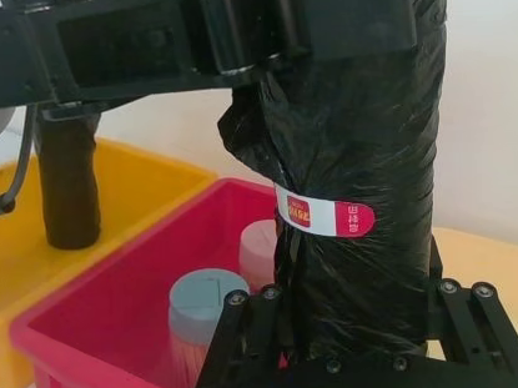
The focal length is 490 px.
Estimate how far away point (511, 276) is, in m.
0.443
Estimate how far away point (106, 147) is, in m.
0.521
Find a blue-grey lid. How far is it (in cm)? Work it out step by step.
Position in the image: (199, 295)
Edges: (176, 335), (224, 269)
Size in the image = √((224 − 176)² + (335 − 269)²) = 82 px
Real size ≈ 5.0 cm
Depth = focal length × real size / size in the image = 490 × 5.0 / 82 = 29.9 cm
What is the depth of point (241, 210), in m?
0.484
